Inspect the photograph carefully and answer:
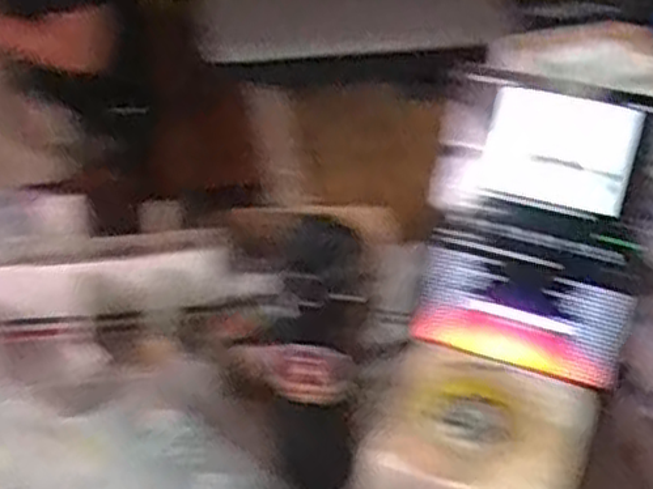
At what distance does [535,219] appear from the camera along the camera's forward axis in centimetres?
71.4

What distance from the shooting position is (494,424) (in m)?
0.678

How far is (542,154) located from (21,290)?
492 millimetres

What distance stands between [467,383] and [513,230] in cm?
13.0

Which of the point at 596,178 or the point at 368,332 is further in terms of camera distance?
the point at 368,332

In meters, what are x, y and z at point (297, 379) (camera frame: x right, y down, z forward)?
(-0.022, 0.103, 0.673)

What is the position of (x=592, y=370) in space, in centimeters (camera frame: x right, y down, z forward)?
(21.9, 10.4, 72.4)

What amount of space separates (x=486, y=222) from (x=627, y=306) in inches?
5.17

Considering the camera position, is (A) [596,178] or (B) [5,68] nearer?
(A) [596,178]

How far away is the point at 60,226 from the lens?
1.007 metres

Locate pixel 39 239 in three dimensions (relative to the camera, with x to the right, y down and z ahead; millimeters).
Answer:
(-326, -5, 1002)

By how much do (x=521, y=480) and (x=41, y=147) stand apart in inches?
54.15

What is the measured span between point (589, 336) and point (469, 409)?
0.397ft

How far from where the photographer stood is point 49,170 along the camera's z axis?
72.22 inches

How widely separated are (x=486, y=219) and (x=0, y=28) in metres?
1.427

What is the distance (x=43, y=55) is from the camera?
6.443 ft

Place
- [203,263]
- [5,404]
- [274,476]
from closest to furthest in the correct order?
[5,404], [274,476], [203,263]

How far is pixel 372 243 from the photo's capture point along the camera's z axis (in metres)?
1.011

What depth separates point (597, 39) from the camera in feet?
3.100

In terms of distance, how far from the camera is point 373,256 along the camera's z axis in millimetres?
1010

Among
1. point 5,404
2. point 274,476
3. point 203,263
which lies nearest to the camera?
point 5,404

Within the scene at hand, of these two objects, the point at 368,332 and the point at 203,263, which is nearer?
the point at 203,263

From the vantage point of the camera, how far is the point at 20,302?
2.759 ft
